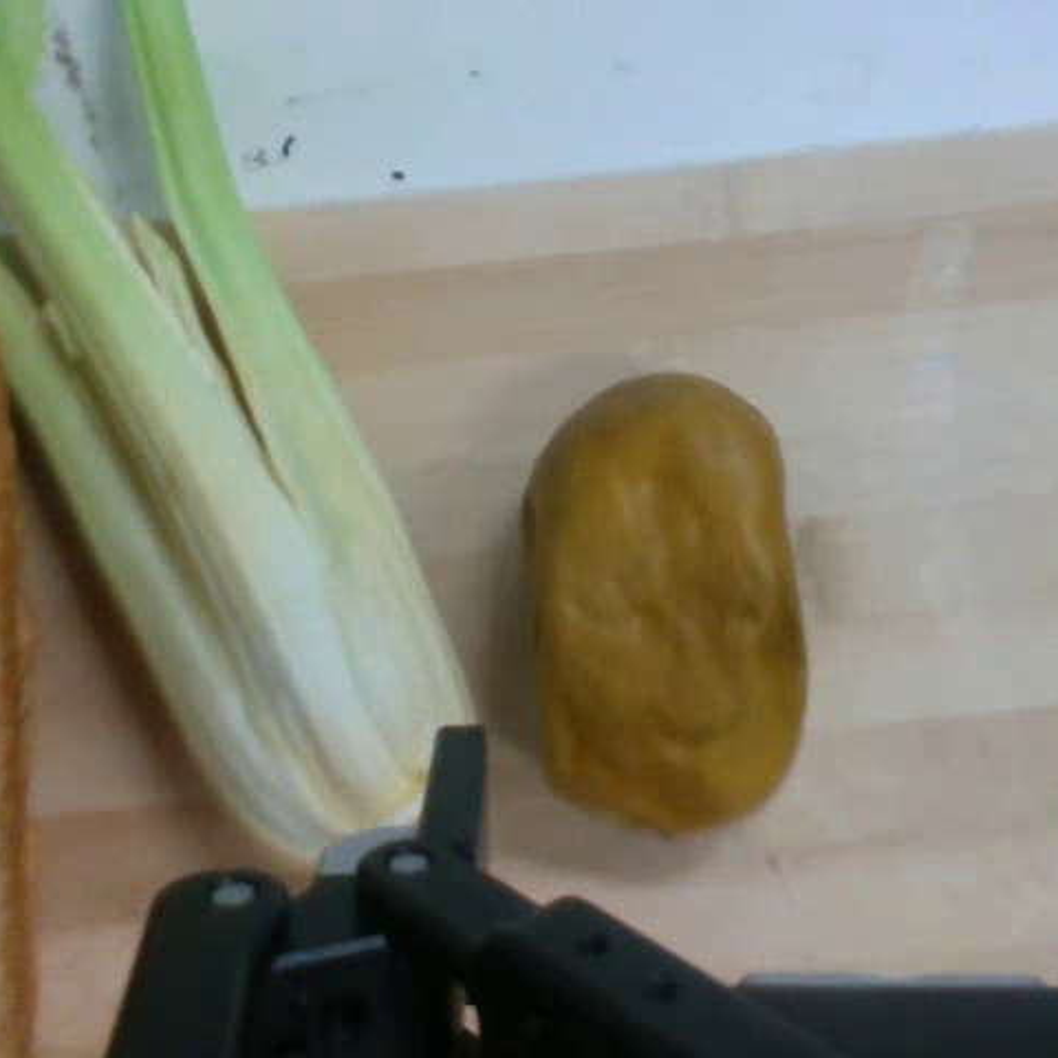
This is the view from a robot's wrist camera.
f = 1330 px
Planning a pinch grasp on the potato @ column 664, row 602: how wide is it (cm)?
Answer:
5.1 cm, roughly.
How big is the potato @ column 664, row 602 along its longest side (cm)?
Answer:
It measures roughly 9.3 cm.
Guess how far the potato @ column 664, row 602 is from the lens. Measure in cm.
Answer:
The potato @ column 664, row 602 sits about 25.1 cm away.
